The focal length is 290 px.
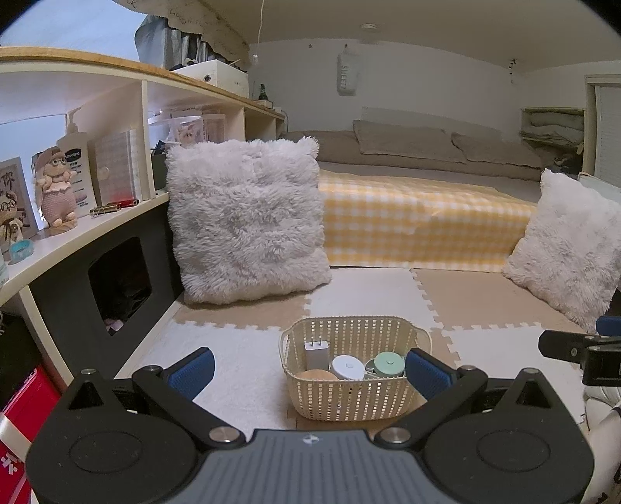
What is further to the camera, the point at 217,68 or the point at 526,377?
the point at 217,68

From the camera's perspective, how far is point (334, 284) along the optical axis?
0.73m

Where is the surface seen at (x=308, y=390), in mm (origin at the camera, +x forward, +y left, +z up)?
(338, 1, -132)

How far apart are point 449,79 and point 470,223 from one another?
1.82 m

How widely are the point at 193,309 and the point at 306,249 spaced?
0.30 meters

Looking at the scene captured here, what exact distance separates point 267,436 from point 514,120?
2.80m

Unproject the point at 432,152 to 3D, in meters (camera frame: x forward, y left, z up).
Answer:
(1.671, -0.823, 0.876)

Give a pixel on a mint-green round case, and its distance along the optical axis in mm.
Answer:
(389,365), 426 mm

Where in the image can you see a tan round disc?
(316,375)

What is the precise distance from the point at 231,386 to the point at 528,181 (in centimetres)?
231.2

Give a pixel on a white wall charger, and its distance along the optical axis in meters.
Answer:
(316, 355), 0.441 meters

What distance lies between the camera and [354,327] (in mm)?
451

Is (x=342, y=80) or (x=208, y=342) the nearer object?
(x=208, y=342)

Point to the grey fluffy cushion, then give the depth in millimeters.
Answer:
[245, 221], 588 millimeters

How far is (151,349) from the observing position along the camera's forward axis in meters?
0.50

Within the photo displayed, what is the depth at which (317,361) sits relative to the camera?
44.4 cm

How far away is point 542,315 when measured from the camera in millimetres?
562

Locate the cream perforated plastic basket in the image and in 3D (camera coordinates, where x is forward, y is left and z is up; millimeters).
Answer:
(352, 399), at (338, -54, -145)

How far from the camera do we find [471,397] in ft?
0.24

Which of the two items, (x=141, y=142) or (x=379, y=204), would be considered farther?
(x=379, y=204)

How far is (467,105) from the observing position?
1.73 meters

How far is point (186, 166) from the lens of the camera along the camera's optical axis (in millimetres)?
549
